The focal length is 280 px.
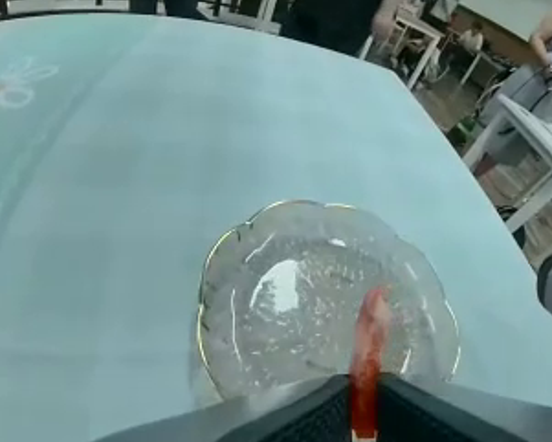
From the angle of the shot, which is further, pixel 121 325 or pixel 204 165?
pixel 204 165

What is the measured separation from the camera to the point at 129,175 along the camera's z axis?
0.220 metres

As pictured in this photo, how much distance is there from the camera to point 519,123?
2.900ft

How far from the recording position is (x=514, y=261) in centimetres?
24.3

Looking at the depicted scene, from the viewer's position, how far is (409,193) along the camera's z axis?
0.278 meters

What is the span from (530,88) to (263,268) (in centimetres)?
158.1

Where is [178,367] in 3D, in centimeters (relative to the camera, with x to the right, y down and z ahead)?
(-5.6, 7.8, 14.2)

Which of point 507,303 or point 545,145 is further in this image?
point 545,145

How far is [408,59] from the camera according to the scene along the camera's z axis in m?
2.854

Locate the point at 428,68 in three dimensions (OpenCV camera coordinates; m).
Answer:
(1.726, -1.914, 2.819)

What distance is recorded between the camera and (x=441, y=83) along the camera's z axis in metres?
3.226

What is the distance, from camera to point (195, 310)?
16.3 centimetres

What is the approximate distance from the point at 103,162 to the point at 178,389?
18.5cm

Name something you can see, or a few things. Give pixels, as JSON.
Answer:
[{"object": "shrimp", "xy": [367, 340]}]

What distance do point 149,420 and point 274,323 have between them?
0.085 m

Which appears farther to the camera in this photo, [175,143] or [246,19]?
[246,19]

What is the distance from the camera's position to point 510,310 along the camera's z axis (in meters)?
0.198

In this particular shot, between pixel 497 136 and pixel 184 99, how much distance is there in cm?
149.3
